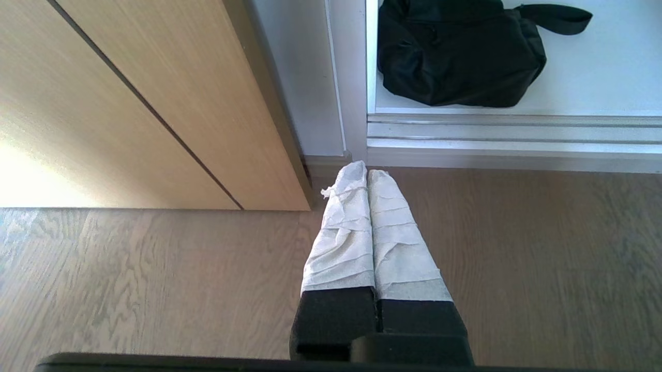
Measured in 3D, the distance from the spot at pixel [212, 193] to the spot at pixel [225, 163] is 148 mm.
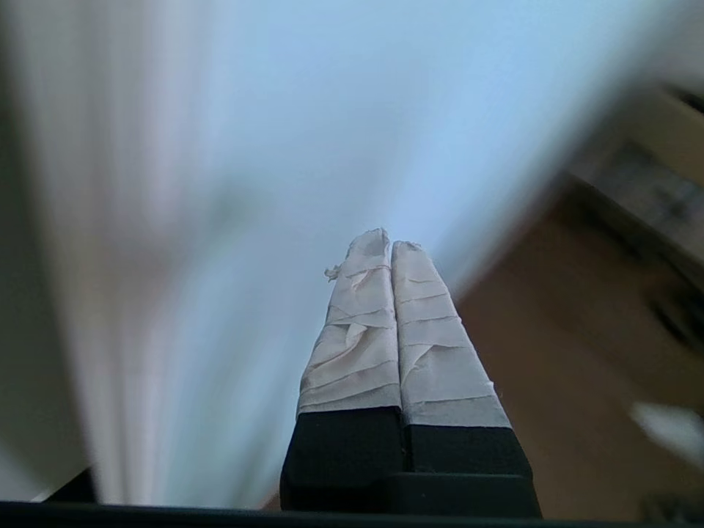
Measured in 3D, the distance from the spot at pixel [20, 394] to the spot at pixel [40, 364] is 34 mm.
